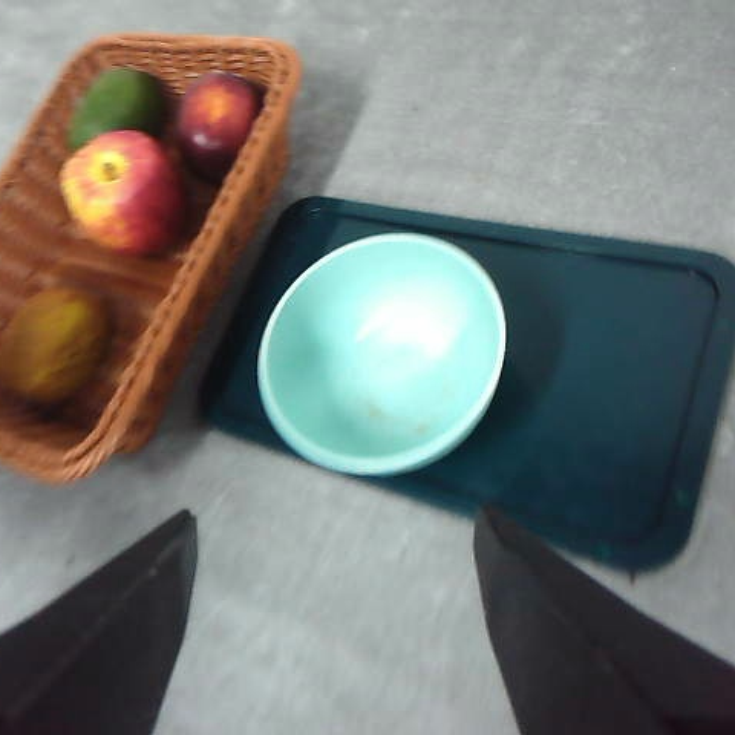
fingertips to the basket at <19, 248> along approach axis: 36.7 cm
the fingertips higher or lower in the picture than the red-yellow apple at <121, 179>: lower
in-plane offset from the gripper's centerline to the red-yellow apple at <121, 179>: left 12.5 cm / up 2.6 cm
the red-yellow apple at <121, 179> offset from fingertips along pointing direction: 31.9 cm
